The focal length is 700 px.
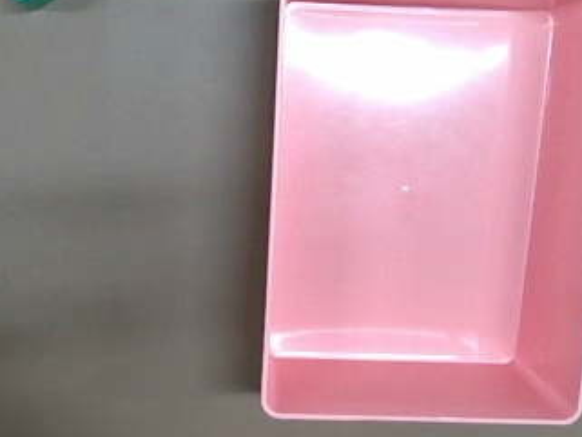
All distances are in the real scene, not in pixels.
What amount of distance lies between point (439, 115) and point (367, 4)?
0.354 feet

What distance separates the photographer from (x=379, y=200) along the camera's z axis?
60.3 centimetres

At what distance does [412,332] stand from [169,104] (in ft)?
0.945

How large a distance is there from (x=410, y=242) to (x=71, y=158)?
0.294m

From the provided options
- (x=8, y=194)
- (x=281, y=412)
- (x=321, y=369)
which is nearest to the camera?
(x=281, y=412)

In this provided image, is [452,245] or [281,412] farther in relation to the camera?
[452,245]

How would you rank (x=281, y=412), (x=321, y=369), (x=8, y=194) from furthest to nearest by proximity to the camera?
(x=321, y=369) → (x=8, y=194) → (x=281, y=412)

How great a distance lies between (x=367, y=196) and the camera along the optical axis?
60.1 centimetres

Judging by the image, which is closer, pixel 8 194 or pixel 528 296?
pixel 8 194

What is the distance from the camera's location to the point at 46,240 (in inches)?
22.72

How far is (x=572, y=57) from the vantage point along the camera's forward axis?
569mm

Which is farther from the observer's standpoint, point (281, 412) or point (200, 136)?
point (200, 136)

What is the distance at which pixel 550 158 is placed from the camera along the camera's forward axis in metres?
0.595

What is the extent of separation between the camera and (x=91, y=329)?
0.595m

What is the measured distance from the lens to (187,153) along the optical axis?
1.893 ft

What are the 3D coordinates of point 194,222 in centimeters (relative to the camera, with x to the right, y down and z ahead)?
(-8.2, 0.3, 58.8)

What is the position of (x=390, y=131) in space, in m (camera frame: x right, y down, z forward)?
(0.081, -0.072, 0.593)

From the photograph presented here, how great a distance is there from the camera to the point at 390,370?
612mm

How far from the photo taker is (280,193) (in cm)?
59.3

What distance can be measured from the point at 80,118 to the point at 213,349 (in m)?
0.227

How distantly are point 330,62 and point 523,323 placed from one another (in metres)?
0.281

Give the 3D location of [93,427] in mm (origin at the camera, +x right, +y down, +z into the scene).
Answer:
(-178, 188, 611)

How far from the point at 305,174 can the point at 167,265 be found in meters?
0.139
